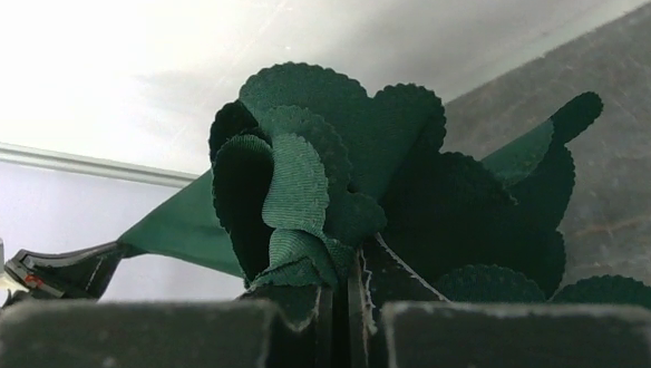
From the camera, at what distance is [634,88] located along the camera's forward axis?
1.243 feet

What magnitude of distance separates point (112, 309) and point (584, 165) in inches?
17.60

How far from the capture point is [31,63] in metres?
0.618

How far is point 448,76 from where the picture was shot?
22.70 inches

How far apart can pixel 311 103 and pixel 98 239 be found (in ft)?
3.216

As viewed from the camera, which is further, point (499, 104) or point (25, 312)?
point (499, 104)

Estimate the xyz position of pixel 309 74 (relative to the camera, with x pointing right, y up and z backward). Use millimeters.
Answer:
(-4, 29, -128)

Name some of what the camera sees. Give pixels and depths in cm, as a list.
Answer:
- cloth (324,148): 11.2 cm

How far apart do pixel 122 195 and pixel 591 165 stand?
0.901m

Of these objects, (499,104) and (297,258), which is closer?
(297,258)

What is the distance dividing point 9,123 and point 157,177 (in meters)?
0.293

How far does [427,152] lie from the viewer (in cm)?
14.4

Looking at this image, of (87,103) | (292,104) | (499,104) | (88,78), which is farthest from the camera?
(87,103)

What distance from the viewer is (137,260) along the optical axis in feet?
3.336

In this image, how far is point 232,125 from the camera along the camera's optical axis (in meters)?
0.131

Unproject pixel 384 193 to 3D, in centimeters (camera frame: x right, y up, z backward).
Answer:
(1.6, -0.2, -13.0)

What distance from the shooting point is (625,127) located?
381 mm

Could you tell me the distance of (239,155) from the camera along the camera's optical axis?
124mm
